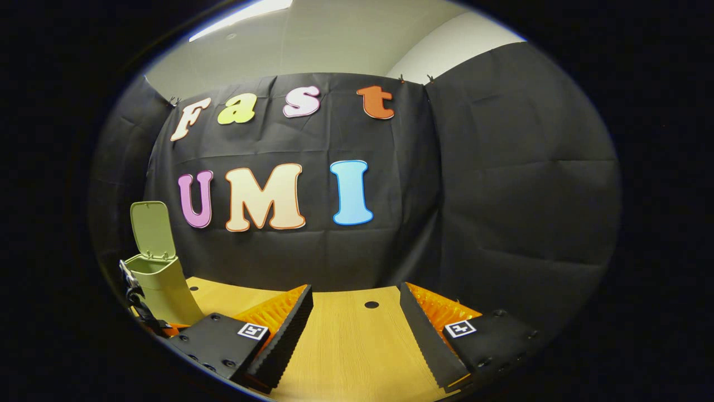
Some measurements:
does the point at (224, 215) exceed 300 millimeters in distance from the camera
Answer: yes
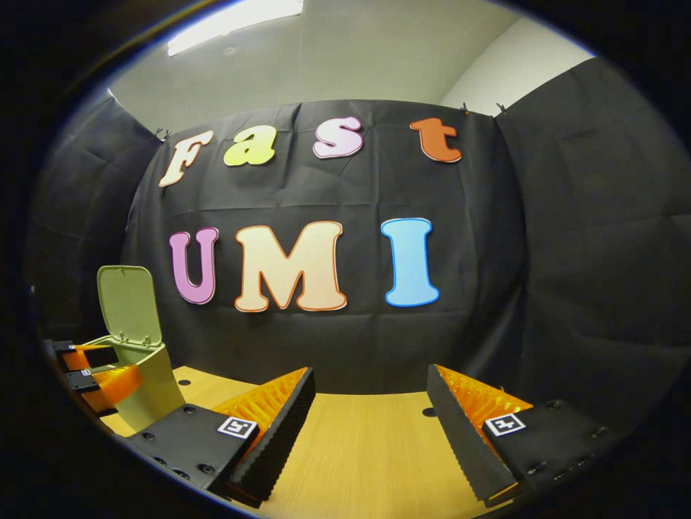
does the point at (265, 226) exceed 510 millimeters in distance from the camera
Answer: yes
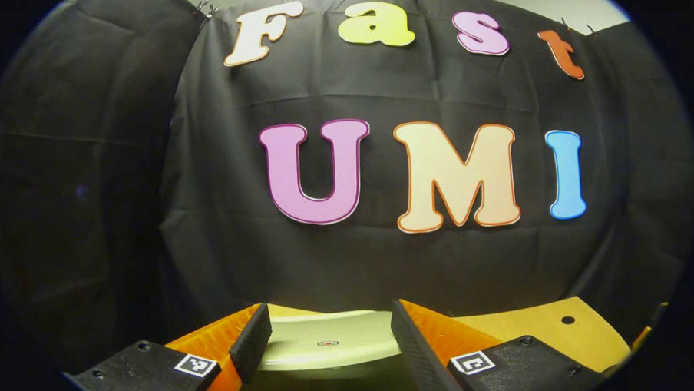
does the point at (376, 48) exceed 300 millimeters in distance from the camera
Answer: yes
